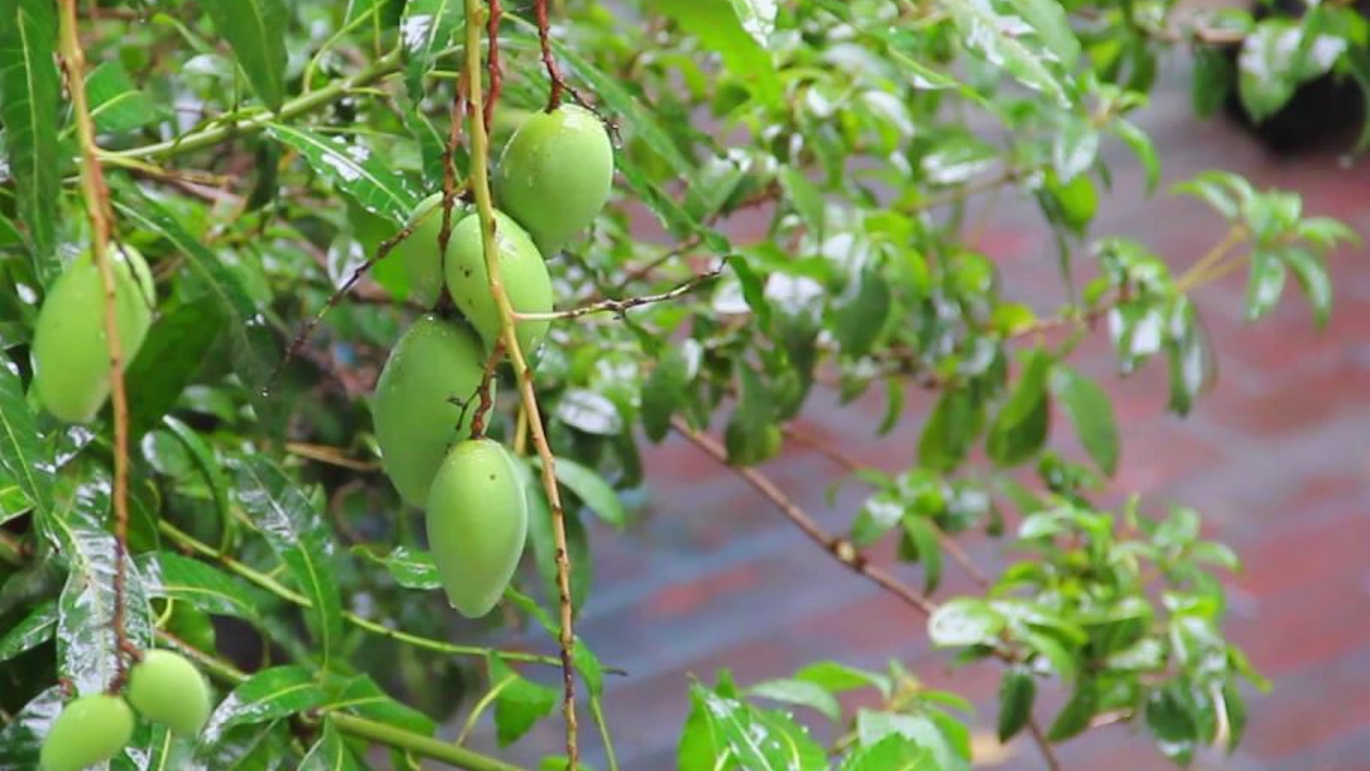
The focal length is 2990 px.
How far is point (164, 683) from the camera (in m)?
1.277
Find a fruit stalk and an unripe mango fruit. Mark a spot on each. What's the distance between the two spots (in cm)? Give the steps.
Fruit stalk: at (505, 311), depth ≈ 130.3 cm
Unripe mango fruit: at (476, 525), depth ≈ 137.7 cm
Gap in the image plane ≈ 9.9 cm
Depth gap = 137.7 - 130.3 = 7.4 cm
Straight-line distance = √(gap in the image plane² + depth gap²) = √(9.9² + 7.4²) = 12.4 cm
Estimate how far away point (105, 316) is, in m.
1.188
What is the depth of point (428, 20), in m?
1.903
